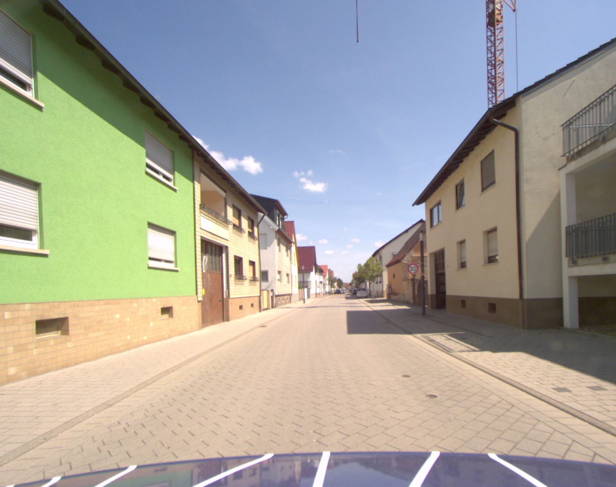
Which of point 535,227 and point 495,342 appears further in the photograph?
point 535,227

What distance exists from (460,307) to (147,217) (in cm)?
1368

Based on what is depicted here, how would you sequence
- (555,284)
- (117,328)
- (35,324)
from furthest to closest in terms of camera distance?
1. (555,284)
2. (117,328)
3. (35,324)

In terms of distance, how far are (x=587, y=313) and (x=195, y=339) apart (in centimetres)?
1280

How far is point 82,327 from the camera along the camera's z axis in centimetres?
732

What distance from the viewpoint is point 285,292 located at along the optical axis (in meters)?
32.3

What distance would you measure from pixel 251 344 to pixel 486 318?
913 centimetres

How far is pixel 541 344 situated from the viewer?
24.2ft

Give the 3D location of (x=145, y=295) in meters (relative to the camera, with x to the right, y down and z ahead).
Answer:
(-4.82, 1.60, 9.87)

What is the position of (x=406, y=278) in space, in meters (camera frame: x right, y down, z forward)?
(9.15, 3.22, 28.94)

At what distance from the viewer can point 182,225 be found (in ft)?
41.1

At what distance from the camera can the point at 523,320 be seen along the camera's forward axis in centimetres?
942

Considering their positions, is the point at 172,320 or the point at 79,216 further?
the point at 172,320

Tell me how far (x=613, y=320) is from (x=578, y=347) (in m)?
3.68

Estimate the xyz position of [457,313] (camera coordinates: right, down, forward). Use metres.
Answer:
(7.53, 3.47, 15.37)

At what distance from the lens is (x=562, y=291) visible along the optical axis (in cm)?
925

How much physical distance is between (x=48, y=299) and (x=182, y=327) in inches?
212

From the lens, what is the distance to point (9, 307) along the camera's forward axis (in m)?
5.91

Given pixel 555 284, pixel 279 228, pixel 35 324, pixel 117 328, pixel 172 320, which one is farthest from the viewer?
pixel 279 228

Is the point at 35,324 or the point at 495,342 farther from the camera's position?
the point at 495,342

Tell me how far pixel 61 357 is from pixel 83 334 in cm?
68

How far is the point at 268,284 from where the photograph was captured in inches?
1130

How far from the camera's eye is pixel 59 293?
22.9 ft
